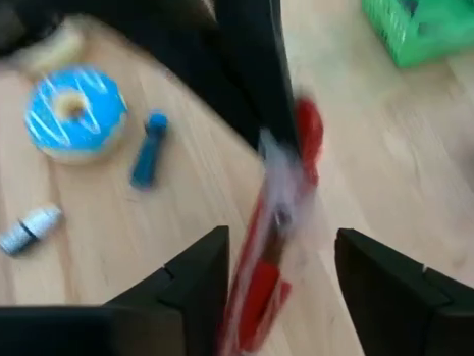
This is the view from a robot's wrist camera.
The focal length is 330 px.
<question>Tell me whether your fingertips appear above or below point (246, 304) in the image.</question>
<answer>Above</answer>
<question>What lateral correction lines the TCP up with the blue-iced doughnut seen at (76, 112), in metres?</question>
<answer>Left: 0.156 metres</answer>
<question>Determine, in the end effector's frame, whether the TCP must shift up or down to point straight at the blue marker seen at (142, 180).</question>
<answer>Down</answer>
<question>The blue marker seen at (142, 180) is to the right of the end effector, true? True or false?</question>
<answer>False</answer>
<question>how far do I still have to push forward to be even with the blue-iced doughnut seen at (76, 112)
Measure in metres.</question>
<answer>0.182 metres</answer>
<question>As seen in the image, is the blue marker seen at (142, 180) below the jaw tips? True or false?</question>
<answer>False</answer>
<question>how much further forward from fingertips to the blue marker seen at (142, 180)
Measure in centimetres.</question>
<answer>15.3 centimetres</answer>
